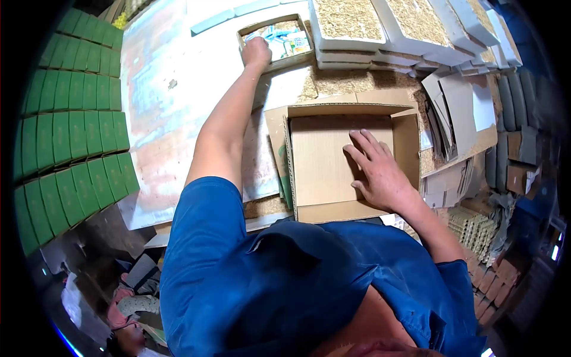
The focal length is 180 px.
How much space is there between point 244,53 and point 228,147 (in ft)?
1.06

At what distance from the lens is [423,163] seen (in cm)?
67.1

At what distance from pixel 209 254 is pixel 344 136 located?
1.118ft

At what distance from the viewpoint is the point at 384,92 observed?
1.399ft

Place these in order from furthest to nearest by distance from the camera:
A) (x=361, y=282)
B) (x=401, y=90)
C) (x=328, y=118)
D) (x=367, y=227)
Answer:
1. (x=401, y=90)
2. (x=328, y=118)
3. (x=367, y=227)
4. (x=361, y=282)

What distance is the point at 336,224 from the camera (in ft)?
0.97

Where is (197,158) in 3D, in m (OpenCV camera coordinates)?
(-0.142, -0.026, 0.244)

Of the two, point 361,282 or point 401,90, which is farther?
point 401,90

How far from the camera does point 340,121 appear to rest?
0.38m

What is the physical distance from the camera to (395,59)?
45.2 cm

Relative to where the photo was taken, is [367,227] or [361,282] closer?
[361,282]

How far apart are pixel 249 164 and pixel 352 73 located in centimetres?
49.3

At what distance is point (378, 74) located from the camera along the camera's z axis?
0.53 metres

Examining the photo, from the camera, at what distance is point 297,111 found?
364mm

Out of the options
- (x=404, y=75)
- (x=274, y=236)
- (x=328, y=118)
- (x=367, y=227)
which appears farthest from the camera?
(x=404, y=75)

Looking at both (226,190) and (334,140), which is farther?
(334,140)

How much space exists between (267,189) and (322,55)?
1.570 feet

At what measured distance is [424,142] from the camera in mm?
625

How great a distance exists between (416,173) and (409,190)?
0.186ft

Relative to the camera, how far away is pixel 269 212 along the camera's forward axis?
0.78m

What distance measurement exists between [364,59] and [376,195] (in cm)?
42.6

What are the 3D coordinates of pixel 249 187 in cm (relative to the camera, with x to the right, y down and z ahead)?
(-15.5, 4.1, 63.8)

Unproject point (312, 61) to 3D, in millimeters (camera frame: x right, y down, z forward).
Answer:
(67, -400, 547)
